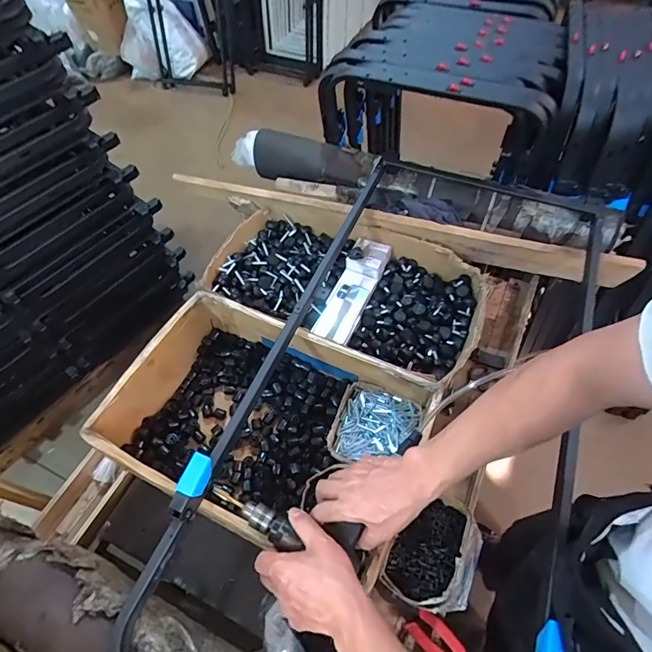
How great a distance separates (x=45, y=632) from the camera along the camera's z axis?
53.4 cm

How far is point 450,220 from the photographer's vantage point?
0.950m

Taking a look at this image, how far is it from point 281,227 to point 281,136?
24.6 cm

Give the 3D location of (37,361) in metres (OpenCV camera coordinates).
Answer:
(-1.045, 0.128, 1.521)

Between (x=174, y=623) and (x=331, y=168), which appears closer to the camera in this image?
(x=174, y=623)

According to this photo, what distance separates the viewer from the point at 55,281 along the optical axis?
1353 mm

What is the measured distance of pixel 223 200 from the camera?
1072 millimetres

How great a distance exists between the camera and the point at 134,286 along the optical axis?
1574 mm

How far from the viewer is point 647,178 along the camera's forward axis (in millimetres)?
857

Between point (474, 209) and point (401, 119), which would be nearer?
point (474, 209)

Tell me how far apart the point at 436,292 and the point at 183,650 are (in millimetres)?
765

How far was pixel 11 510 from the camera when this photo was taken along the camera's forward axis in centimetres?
115.9

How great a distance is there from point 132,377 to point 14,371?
105.2cm

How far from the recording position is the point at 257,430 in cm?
85.4

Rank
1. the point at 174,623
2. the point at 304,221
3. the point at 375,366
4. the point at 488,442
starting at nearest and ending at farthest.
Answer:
the point at 488,442 → the point at 174,623 → the point at 375,366 → the point at 304,221

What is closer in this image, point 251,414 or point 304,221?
point 251,414

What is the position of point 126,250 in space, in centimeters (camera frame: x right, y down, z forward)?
(-70.0, -26.4, 147.5)

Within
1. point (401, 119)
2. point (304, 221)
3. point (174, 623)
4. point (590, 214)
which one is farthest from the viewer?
point (401, 119)

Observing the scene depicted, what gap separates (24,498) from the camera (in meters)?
1.190

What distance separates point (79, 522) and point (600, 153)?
125.2 centimetres

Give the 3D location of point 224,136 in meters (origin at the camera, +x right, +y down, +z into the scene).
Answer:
(-0.645, -1.199, 2.663)

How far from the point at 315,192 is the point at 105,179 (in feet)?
2.164

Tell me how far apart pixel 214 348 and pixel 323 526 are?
1.648 feet
